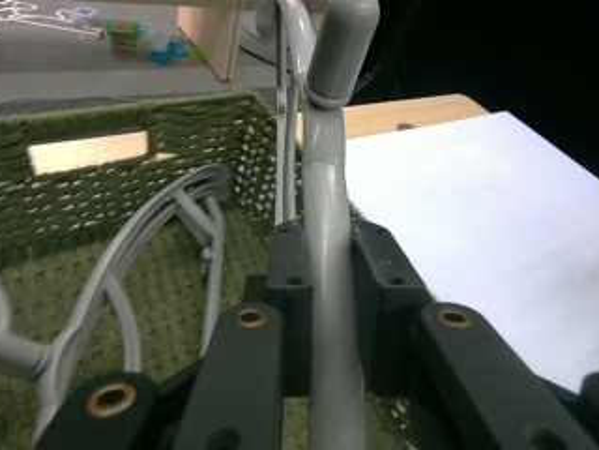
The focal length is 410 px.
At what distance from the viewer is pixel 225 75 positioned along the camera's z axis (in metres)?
1.846

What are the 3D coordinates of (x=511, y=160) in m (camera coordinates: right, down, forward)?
(0.338, -0.103, 0.648)

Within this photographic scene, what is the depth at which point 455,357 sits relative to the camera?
6.1 centimetres

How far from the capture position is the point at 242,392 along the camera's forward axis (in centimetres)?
5.4

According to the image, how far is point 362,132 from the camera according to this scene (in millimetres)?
617

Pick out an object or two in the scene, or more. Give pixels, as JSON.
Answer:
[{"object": "plastic hanger", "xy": [330, 186]}]

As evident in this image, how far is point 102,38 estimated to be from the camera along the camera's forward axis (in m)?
1.843

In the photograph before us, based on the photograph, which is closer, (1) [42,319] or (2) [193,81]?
(1) [42,319]

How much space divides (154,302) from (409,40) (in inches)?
58.98

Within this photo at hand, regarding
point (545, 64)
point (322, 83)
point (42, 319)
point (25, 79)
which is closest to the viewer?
point (322, 83)

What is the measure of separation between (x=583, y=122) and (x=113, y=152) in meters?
1.204

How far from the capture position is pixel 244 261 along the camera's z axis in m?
0.364

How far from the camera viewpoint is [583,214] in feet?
1.947

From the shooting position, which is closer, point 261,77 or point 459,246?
point 459,246

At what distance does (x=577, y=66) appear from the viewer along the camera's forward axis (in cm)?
109.5

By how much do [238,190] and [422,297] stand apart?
0.334 meters

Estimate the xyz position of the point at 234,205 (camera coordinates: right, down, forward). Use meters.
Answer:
(-0.065, -0.020, 0.406)

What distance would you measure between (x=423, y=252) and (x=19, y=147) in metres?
0.376
